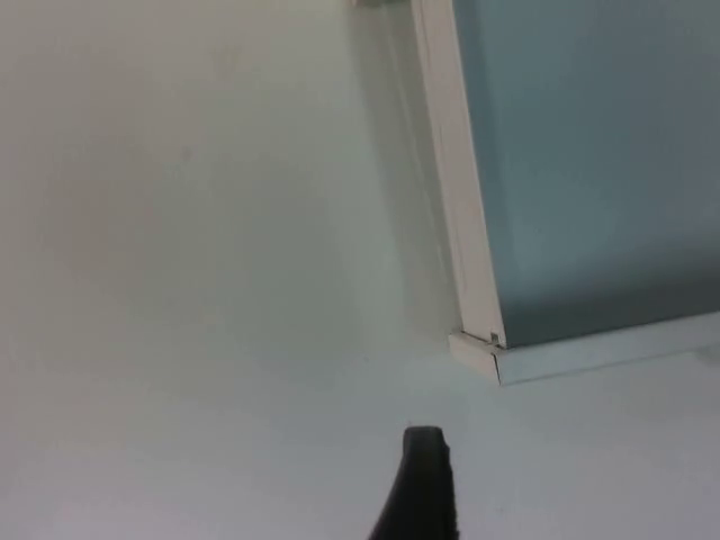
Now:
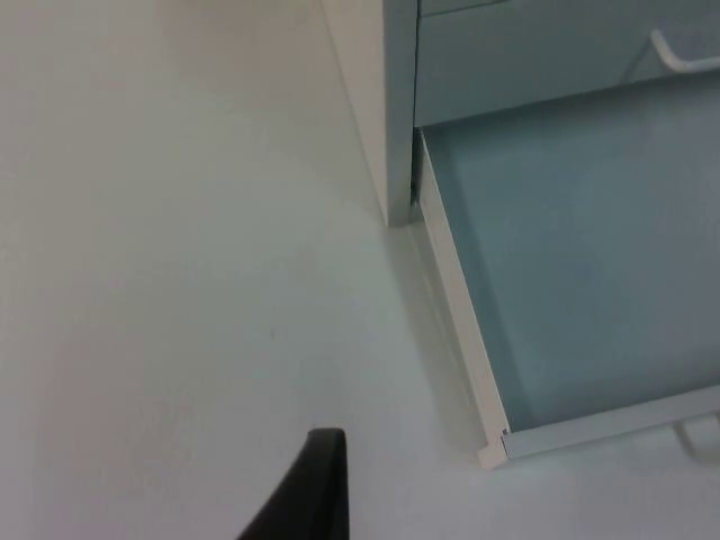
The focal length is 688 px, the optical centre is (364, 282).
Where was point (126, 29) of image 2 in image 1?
out of view
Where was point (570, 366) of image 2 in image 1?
[578, 239]
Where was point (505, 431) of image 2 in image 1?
[497, 340]
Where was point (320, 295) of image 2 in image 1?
[261, 113]
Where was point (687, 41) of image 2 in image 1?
out of view
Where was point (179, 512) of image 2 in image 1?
[72, 392]
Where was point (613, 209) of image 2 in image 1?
[666, 25]
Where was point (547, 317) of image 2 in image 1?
[558, 173]
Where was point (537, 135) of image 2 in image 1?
out of view
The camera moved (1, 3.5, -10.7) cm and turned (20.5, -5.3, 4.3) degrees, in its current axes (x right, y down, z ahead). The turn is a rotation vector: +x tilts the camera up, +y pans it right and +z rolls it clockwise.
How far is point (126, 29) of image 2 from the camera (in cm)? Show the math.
Same point in image 1: out of view, so can't triangulate
Depth by eye ≈ 56.3 cm
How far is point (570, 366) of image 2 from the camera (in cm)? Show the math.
Same point in image 1: (578, 239)
Lens distortion: small
With the camera's turn undone = (578, 239) rotated by (-20.5, 5.3, -4.3) degrees = (666, 474)
Parallax in y = 474 − 366 = 108 px
Pixels from centre = 474 − 282 = 192 px
Depth = (focal length × move down − pixels from centre × move ahead) ÷ parallax = (688 × 3.5 − 192 × (-10.7)) ÷ 108 = (2408 − (-2054.4)) ÷ 108 = 4462.4 ÷ 108 = 41.3 cm
